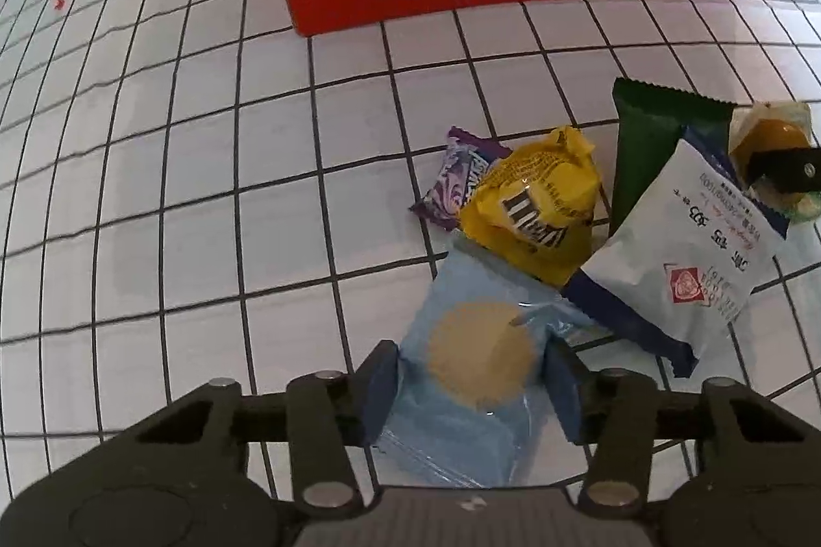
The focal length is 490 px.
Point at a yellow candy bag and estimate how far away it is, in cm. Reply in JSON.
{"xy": [532, 208], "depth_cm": 16.1}
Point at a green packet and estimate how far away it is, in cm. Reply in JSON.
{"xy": [655, 114], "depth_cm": 16.9}
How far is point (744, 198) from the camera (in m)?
0.159
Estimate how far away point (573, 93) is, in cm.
22.2
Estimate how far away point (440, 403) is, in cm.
13.7
